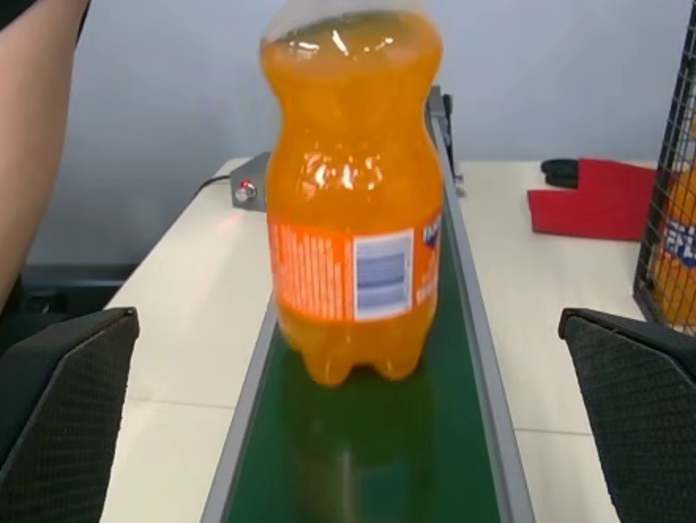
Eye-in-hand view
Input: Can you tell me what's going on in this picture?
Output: A bottle of orange drink is above a green conveyor-like strip with grey edges, between two dark gripper fingers, with pale table surfaces on both sides and a red item and a black mesh container to the right.
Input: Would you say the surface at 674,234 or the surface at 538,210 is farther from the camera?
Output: the surface at 538,210
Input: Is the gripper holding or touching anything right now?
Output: No, its fingers are open and not touching anything.
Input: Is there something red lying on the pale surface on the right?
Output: Yes, there is.
